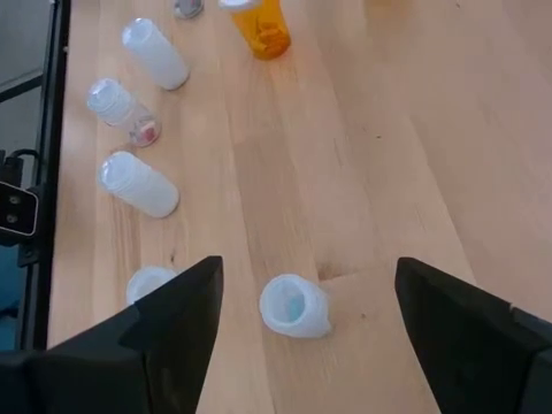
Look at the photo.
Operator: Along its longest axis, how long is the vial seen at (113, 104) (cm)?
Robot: Approximately 6.8 centimetres.
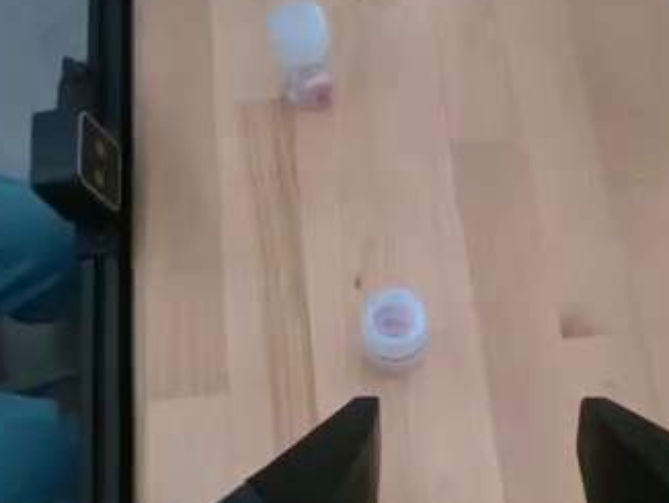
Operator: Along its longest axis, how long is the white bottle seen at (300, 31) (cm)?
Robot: Approximately 6.5 centimetres.
